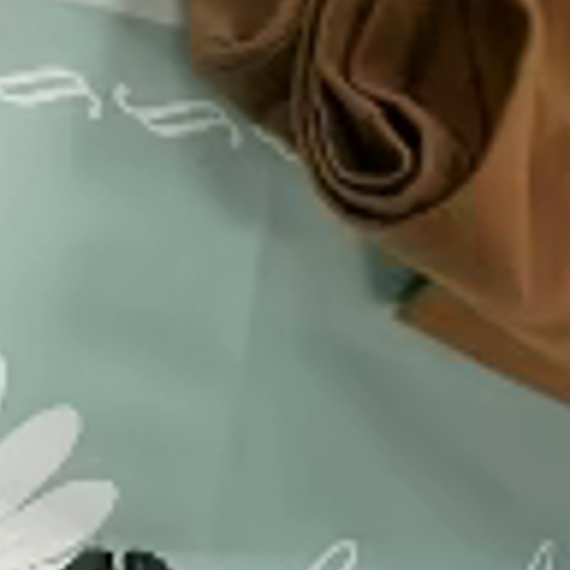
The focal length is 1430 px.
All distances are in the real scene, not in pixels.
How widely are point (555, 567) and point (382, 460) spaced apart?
2.61 inches

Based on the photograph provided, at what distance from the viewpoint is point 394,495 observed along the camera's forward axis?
0.356 metres

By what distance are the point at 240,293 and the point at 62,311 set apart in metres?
0.045

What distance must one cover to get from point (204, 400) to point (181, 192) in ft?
0.156

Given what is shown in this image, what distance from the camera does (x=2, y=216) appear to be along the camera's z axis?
298mm

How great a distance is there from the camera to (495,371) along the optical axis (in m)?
0.369

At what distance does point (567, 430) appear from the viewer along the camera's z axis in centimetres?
38.6

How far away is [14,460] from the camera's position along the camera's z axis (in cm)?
30.1

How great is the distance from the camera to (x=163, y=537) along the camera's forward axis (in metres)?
0.322

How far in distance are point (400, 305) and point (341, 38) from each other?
0.084 meters

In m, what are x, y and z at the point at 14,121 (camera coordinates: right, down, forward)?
(-0.057, -0.034, 0.298)

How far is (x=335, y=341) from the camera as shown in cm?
34.4

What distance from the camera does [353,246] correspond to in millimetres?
346

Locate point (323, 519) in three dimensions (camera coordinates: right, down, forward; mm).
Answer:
(9, 57, 345)

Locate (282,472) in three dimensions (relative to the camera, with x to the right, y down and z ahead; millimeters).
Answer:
(-1, 44, 338)

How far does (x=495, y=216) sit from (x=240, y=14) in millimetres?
71

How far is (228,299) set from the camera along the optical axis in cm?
32.8

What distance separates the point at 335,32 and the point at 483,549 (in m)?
0.150
